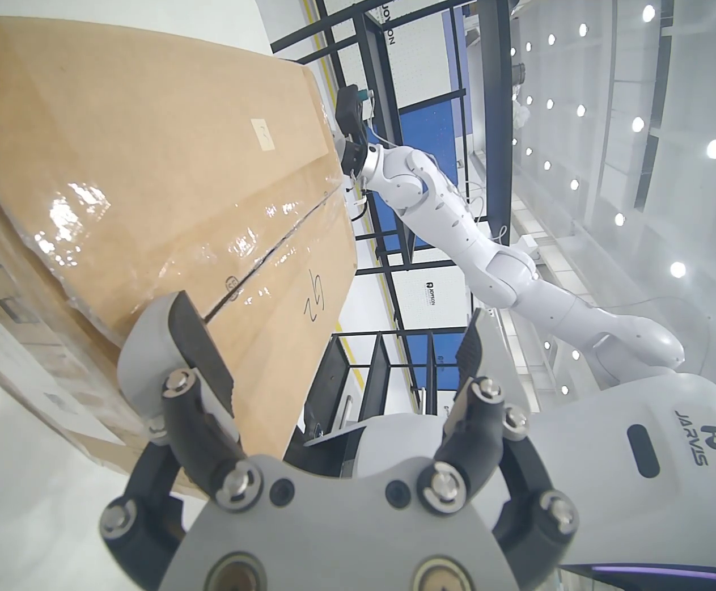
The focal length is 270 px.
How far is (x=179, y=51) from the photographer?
121 millimetres

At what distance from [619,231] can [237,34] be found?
5.247 m

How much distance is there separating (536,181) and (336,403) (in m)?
5.585

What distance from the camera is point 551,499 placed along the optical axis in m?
0.063

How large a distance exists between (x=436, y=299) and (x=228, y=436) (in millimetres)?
3747

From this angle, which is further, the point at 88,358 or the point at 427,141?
the point at 427,141

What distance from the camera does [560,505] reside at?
0.062m

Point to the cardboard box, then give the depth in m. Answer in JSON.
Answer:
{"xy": [166, 168], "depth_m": 0.111}

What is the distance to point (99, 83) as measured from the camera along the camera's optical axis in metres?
0.085

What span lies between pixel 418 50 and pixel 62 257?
304.5 cm

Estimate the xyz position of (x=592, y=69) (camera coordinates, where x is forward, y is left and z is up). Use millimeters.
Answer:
(3577, -3237, 3112)

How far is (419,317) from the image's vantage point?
389.1 cm

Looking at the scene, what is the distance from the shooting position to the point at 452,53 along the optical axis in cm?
221.9

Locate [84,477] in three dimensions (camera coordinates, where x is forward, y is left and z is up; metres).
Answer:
(0.184, 0.219, -0.146)

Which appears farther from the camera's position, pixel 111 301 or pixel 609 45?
pixel 609 45

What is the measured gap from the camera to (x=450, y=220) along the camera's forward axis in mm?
540

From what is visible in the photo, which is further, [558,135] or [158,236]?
[558,135]

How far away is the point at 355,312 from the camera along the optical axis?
2.659 metres
